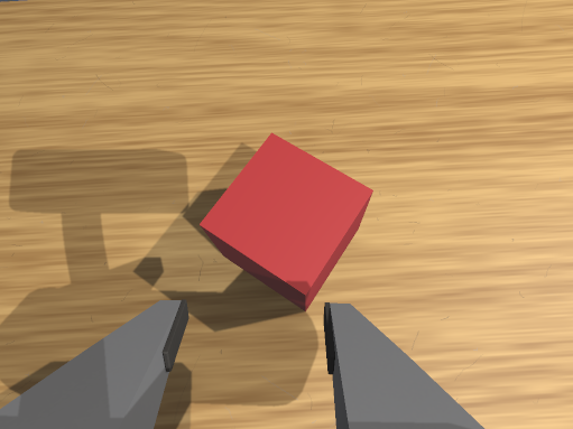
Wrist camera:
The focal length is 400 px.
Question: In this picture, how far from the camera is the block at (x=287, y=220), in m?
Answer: 0.161 m

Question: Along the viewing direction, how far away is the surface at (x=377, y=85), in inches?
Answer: 9.6 in

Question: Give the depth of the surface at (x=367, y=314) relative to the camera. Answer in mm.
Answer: 197 mm

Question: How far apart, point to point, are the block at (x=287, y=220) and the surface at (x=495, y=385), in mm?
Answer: 125 mm

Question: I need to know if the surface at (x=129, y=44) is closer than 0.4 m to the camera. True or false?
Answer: true

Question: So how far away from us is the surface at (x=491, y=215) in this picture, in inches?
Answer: 8.3 in

